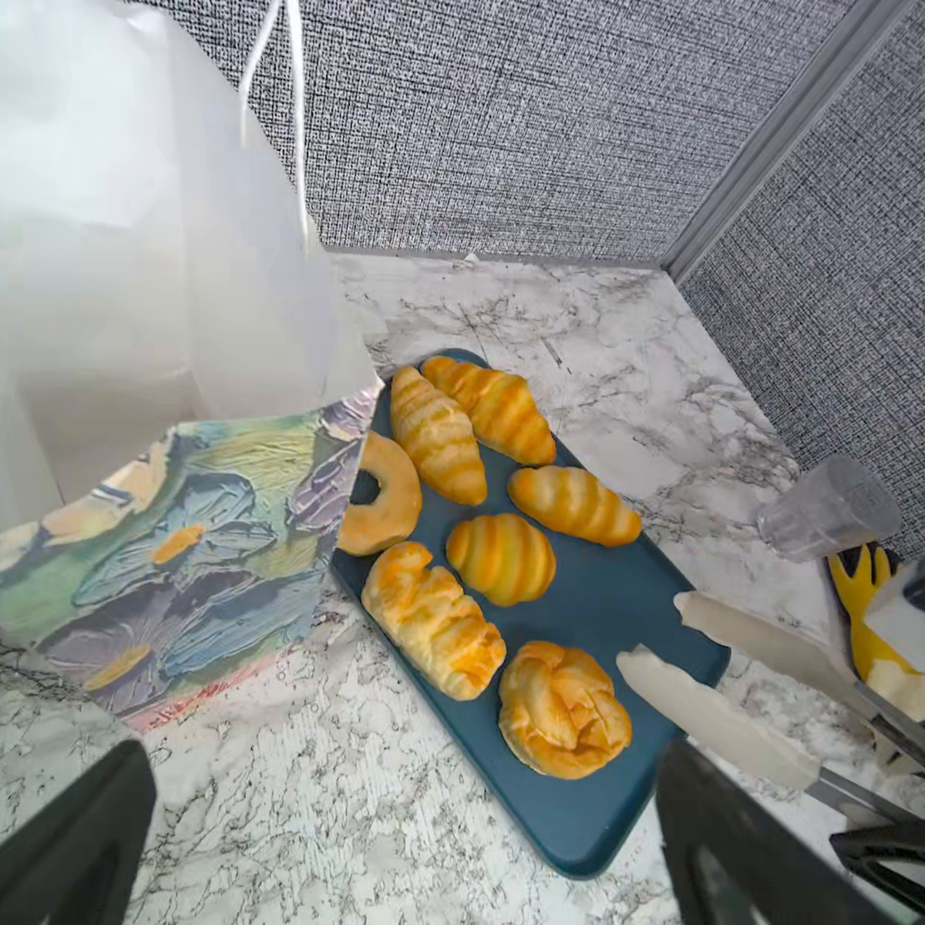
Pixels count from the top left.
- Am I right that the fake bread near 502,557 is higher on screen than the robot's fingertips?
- Yes.
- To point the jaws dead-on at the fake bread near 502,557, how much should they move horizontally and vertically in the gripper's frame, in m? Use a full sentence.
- The sideways and vertical offset from the gripper's axis to the fake bread near 502,557 is 0.083 meters right and 0.146 meters down.
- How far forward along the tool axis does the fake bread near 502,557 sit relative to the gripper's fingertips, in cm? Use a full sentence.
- The remaining forward travel before the fingers are even with the fake bread near 502,557 is 26.8 centimeters.
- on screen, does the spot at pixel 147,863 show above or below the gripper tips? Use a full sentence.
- The spot at pixel 147,863 appears below the gripper tips in the frame.
